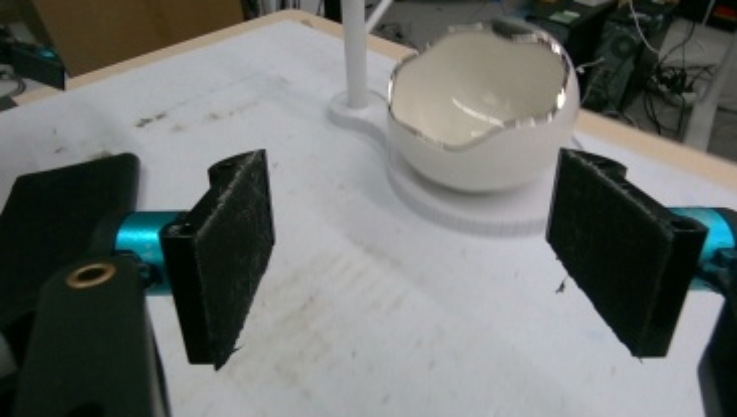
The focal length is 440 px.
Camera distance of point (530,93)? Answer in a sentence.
Point (530,93) sits about 319mm away.

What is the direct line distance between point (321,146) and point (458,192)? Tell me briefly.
Approximately 143mm.

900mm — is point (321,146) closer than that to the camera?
yes

